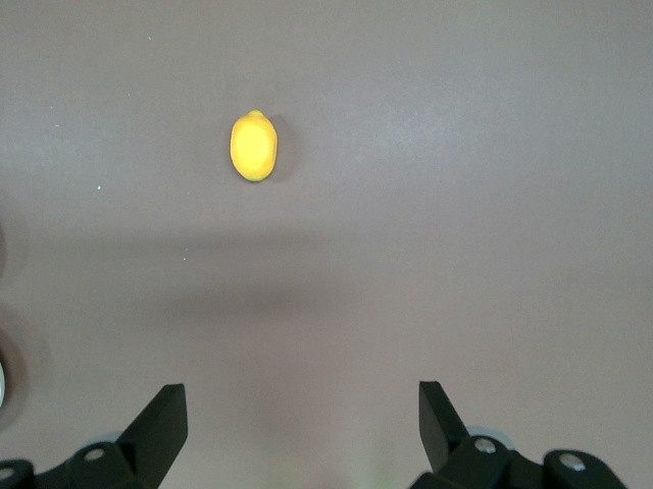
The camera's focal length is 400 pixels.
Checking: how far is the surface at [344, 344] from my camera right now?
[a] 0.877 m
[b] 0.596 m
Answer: [b]
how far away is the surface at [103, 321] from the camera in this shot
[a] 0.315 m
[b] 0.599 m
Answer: [b]
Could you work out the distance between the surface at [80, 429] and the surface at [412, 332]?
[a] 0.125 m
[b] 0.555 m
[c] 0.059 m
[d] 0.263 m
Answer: [b]
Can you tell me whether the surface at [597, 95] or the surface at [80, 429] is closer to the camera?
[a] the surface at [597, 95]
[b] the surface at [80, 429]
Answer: [a]
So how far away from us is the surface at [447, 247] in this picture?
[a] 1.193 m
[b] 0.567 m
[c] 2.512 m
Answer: [b]
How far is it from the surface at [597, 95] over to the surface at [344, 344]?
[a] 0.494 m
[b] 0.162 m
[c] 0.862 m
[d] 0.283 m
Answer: [a]
